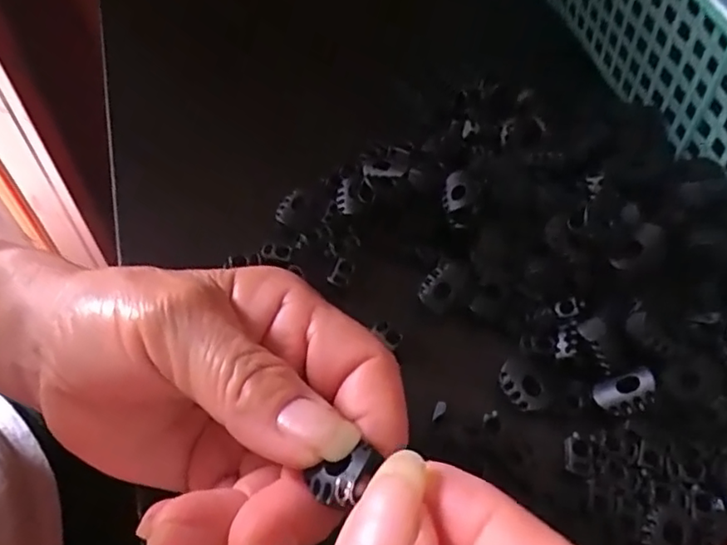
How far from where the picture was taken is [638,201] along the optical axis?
0.23 meters

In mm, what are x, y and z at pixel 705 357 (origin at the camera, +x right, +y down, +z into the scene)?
(124, 31, 222)

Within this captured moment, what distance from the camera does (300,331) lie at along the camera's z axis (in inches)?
6.82

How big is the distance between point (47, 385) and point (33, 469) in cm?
20.2

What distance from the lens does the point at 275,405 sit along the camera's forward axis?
0.490 ft

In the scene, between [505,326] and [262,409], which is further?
[505,326]

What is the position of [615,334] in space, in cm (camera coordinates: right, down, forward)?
(9.3, 2.3, 22.5)

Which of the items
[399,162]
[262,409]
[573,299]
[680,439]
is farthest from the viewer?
[399,162]

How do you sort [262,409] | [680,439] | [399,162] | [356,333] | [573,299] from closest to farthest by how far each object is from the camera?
1. [262,409]
2. [356,333]
3. [680,439]
4. [573,299]
5. [399,162]

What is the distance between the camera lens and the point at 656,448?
0.22 metres

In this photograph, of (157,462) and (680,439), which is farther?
(680,439)

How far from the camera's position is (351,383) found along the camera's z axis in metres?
0.16

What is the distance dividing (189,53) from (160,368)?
0.36 metres

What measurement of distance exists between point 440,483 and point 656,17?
22.6 centimetres

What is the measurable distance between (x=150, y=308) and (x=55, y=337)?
0.128 ft

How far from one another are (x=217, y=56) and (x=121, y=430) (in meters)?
0.33

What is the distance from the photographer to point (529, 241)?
0.24 metres

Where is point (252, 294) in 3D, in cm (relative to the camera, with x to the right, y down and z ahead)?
(-3.3, 0.7, 17.8)

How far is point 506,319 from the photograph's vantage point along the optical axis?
238mm

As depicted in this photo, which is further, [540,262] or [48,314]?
[540,262]

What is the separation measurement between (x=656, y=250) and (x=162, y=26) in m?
0.40

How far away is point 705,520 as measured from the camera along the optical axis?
0.679 ft

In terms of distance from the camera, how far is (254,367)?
6.06 inches
